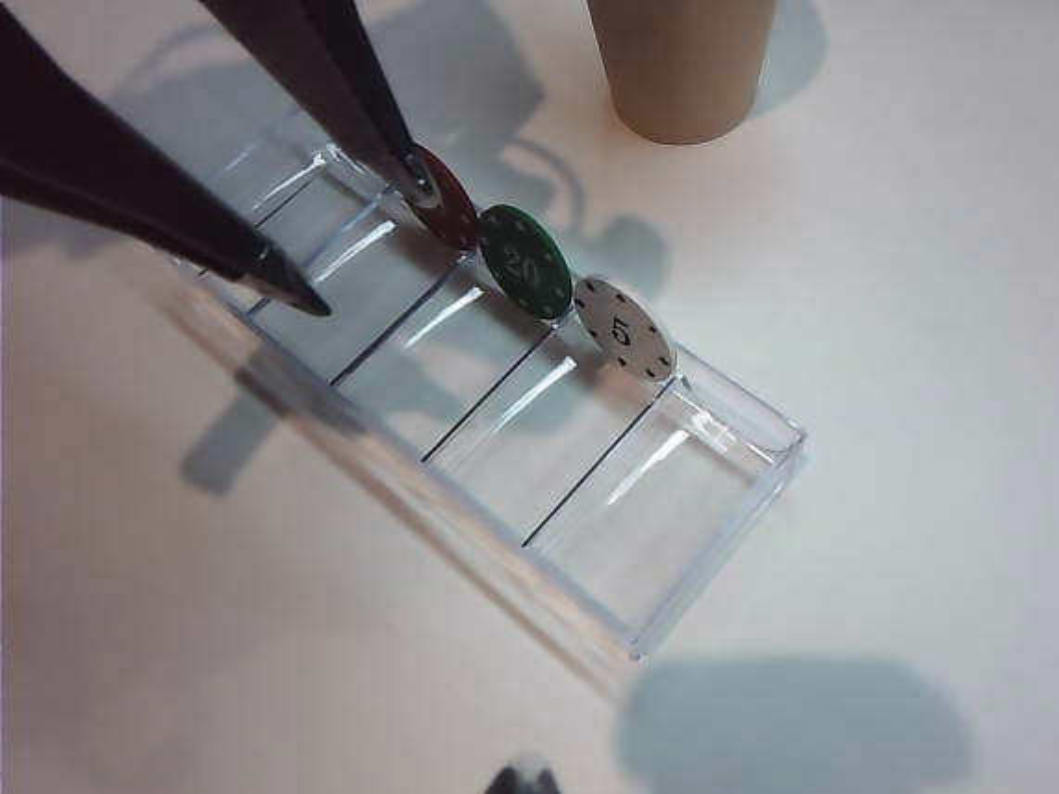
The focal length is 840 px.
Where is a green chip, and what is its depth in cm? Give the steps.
Position in the image: (525, 260)
Opposite edges: (486, 210), (563, 312)
Apparent size = √((563 − 486)² + (312 − 210)²) = 128 px
True size ≈ 3.8 cm
Distance = focal length × true size / apparent size = 840 × 3.8 / 128 = 24.9 cm
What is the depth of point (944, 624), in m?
0.23
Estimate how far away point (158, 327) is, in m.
0.29
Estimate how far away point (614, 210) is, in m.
0.29
